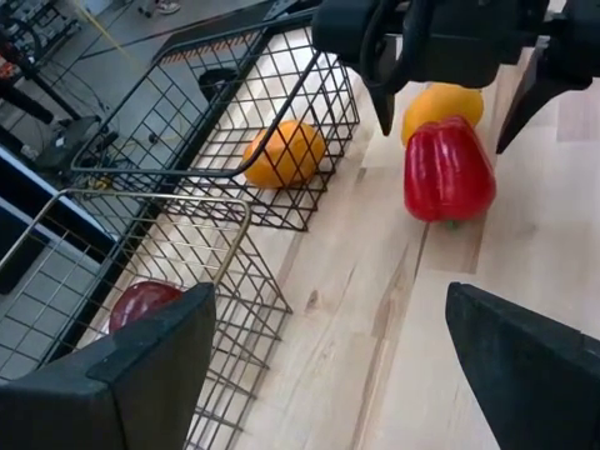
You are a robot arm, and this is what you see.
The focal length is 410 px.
Camera-to-pixel x=180, y=234 range?
Answer:
Around 19.5 inches.
Tell me how far into the scene pixel x=199, y=409 sits, measured from the camera.
Answer:
Around 13.4 inches.
How far into the scene is pixel x=541, y=55, counting from the camera?
Answer:
Around 9.6 inches.
From the camera's point of view, is pixel x=403, y=366 or pixel x=144, y=406 farther away?
Answer:
Pixel x=403, y=366.
How far away from the viewer does pixel x=363, y=135 sit?
Answer:
Around 17.9 inches.
How far back from the lens is pixel x=24, y=251?
Answer:
Around 94.7 inches.
